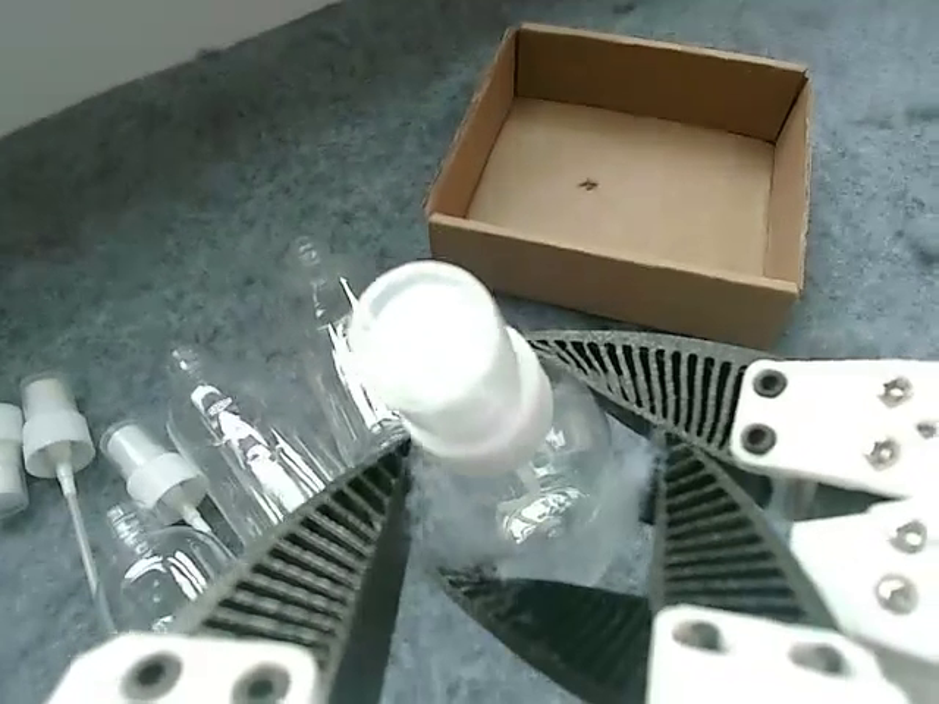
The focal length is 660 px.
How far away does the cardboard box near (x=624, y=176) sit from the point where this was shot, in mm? 348 millimetres
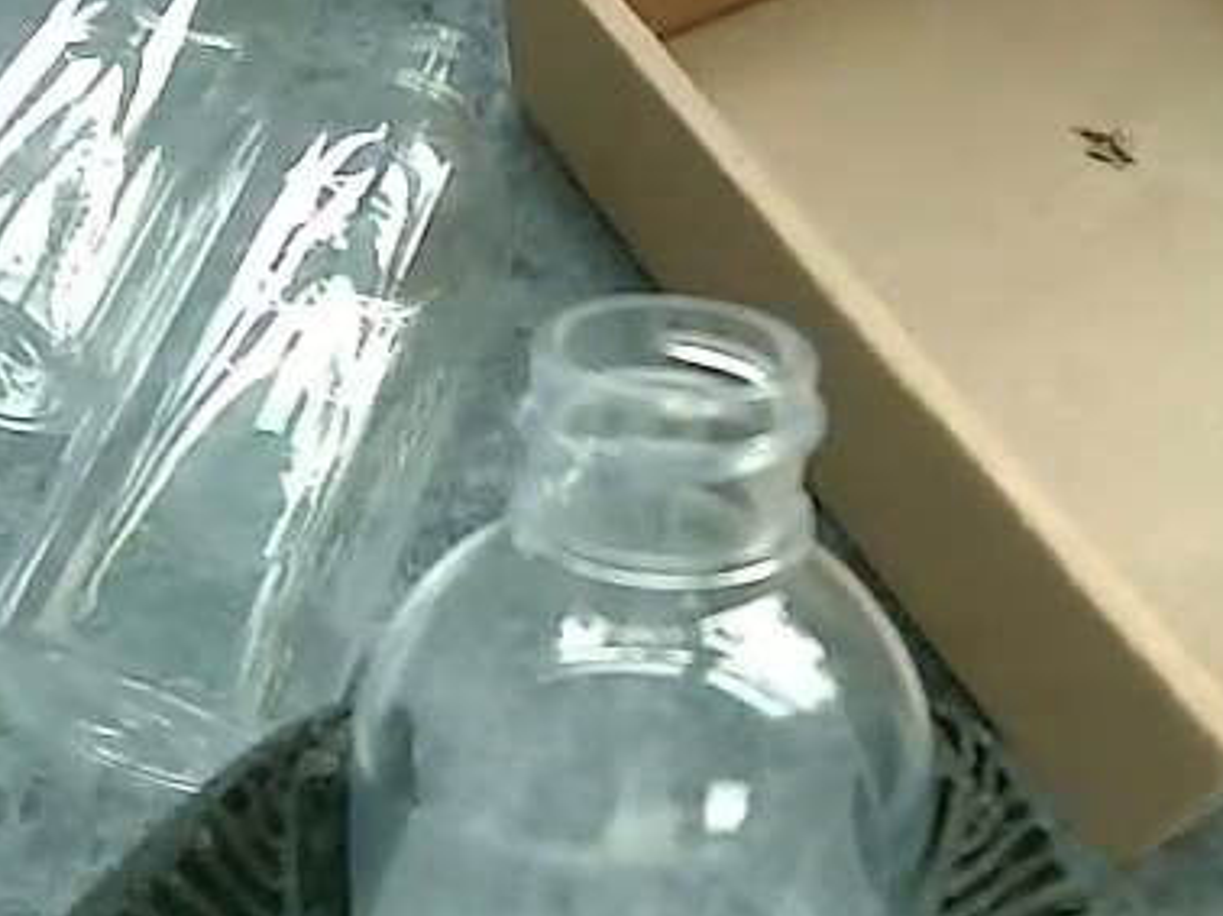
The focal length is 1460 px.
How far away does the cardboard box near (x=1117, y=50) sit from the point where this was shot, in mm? 259 millimetres
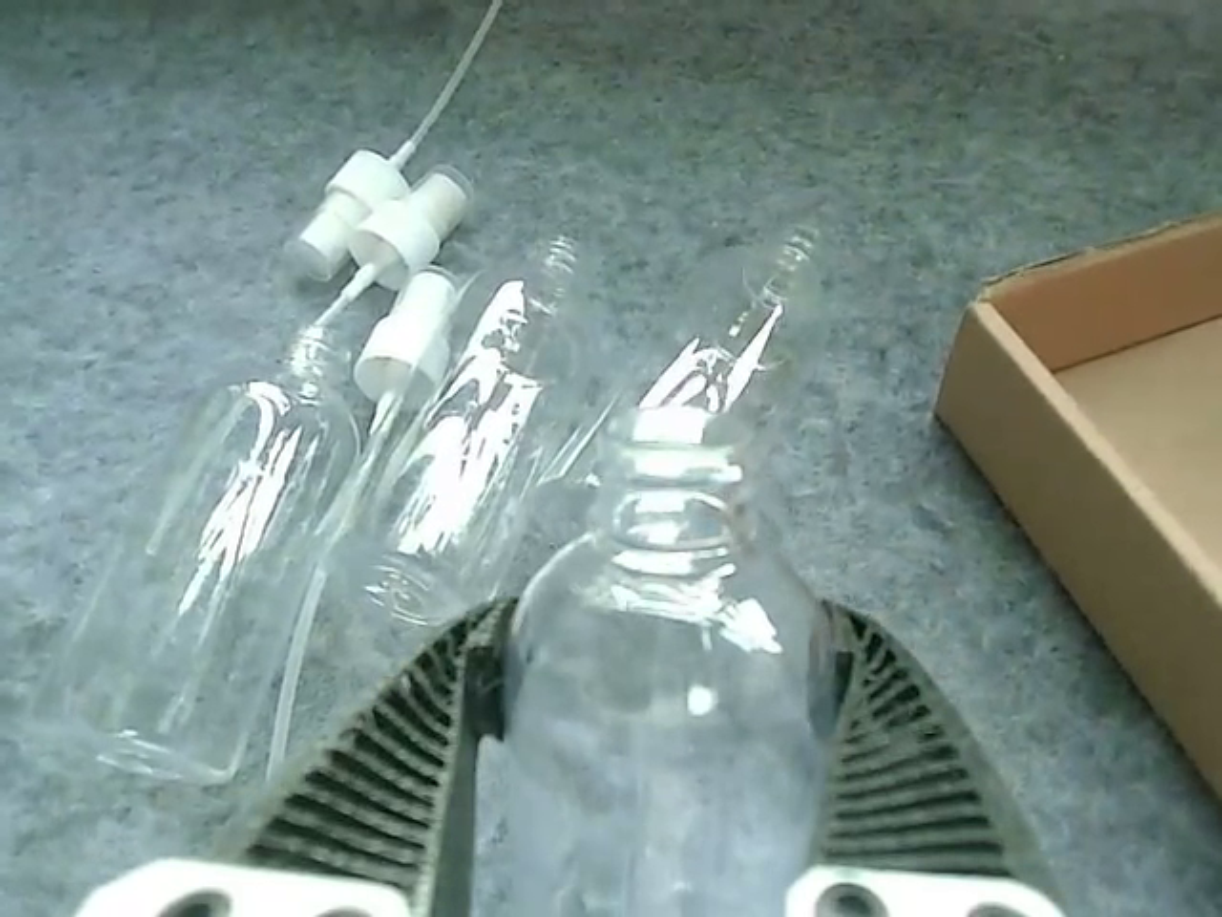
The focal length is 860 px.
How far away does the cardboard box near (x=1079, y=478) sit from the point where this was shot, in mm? 181 millimetres
